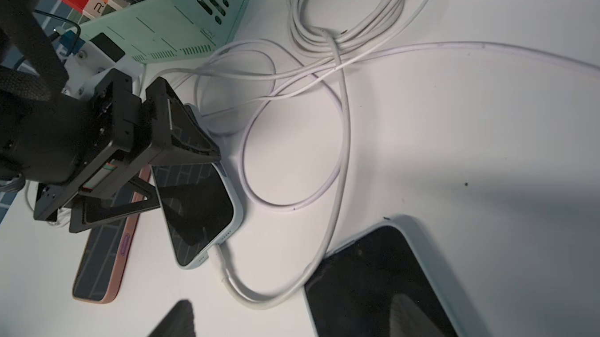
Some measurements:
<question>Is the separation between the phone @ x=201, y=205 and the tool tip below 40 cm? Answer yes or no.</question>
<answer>yes</answer>
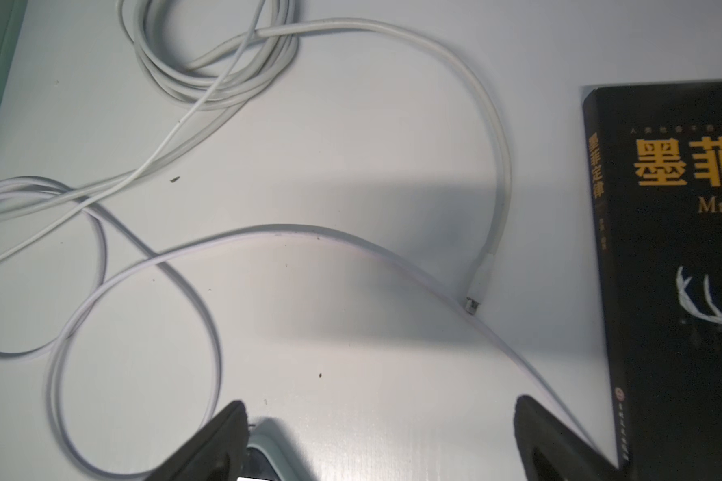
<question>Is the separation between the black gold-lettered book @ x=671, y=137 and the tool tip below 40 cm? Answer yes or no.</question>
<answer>yes</answer>
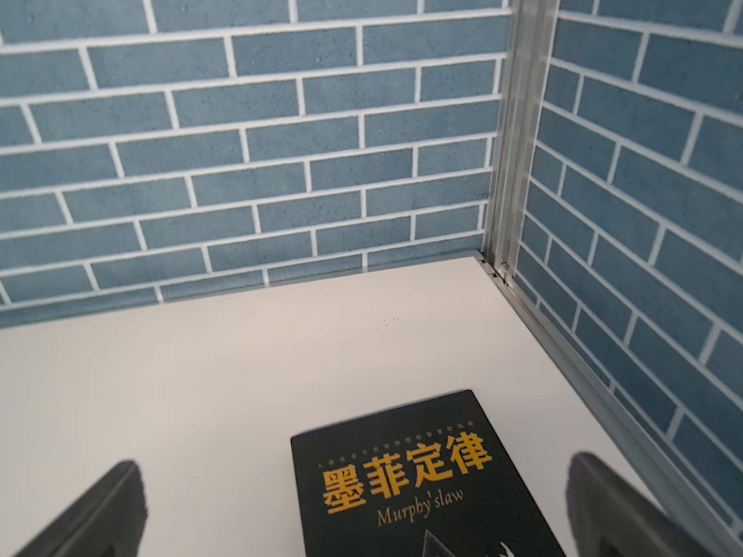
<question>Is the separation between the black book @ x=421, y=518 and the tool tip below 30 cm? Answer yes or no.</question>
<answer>yes</answer>
